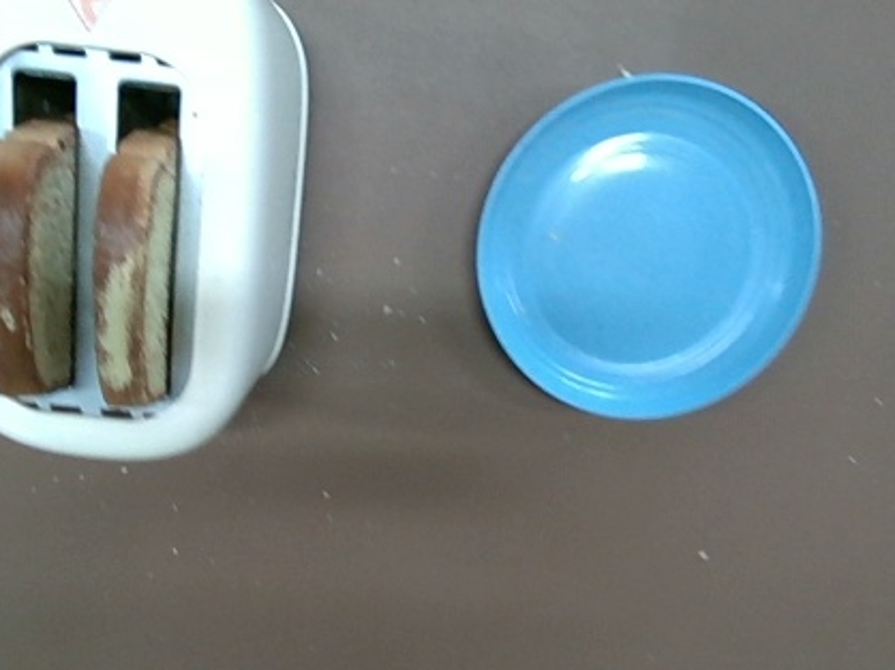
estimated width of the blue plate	19.8 centimeters.
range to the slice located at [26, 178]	28.8 centimeters.
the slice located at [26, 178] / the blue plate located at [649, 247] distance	35.0 centimeters.
